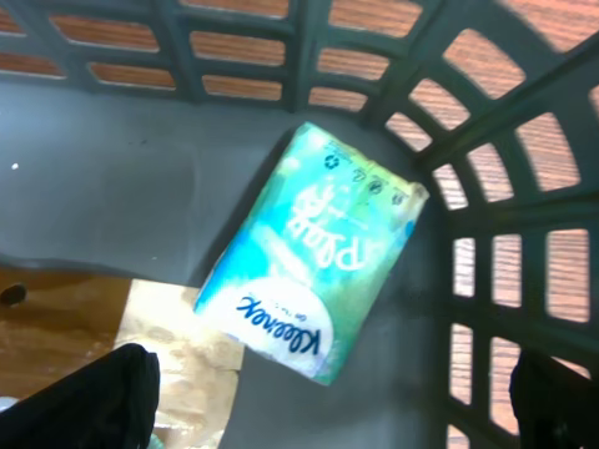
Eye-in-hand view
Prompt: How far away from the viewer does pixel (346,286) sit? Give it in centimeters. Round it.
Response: 13

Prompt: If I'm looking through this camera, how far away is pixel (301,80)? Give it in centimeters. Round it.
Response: 13

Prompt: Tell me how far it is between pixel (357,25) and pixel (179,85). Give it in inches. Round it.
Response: 3

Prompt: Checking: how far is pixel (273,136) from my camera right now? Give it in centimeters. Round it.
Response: 16

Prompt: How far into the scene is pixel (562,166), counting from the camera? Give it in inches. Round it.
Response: 4

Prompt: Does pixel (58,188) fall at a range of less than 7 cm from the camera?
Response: nope

